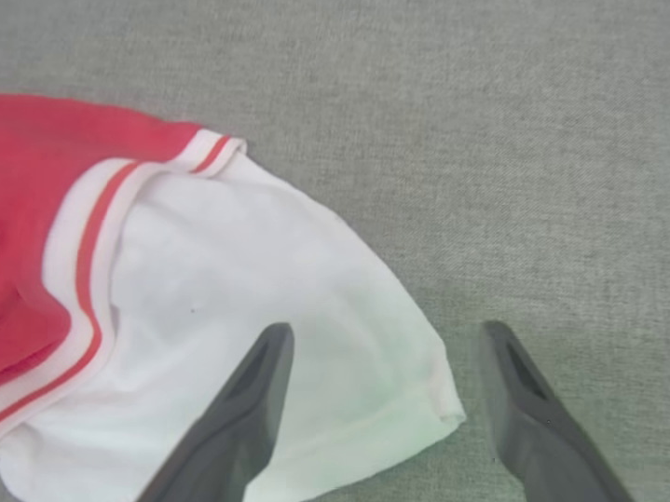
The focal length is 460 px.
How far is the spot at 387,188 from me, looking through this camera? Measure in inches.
6.6
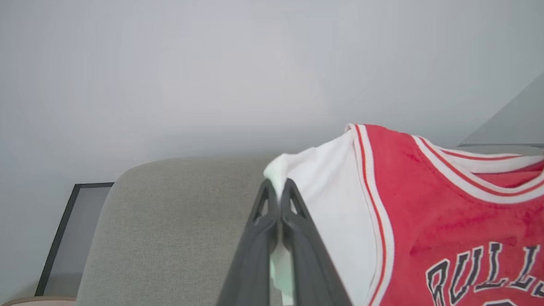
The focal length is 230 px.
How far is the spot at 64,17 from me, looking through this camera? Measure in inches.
13.8
